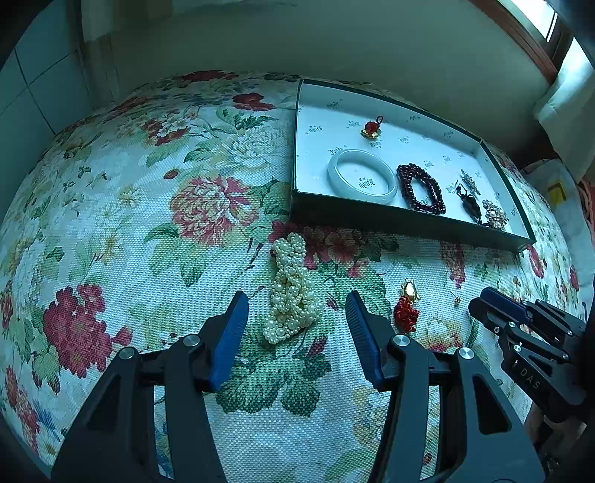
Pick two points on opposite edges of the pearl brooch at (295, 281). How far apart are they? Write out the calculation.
Physical size ≈ 6.4 cm
Endpoints: (290, 336), (301, 236)
Size in pixels = √((301 − 290)² + (336 − 236)²) = 101 px
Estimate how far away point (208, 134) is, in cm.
21.7
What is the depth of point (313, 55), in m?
0.37
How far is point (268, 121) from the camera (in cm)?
23.9
